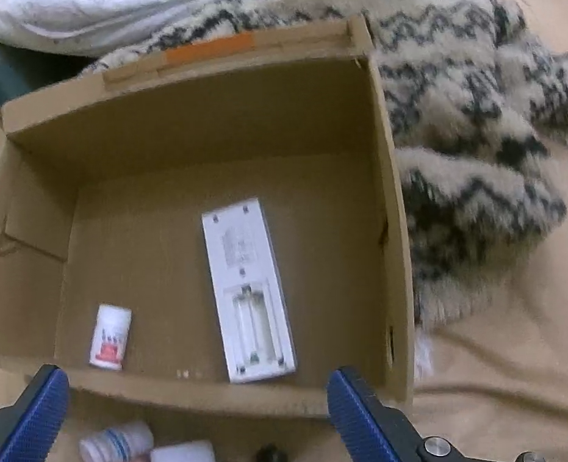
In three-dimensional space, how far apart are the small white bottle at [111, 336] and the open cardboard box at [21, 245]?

4.4 inches.

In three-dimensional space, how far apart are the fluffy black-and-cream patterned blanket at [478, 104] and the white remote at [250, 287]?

8.6 inches.

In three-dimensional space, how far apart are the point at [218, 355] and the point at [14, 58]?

23.8 inches.

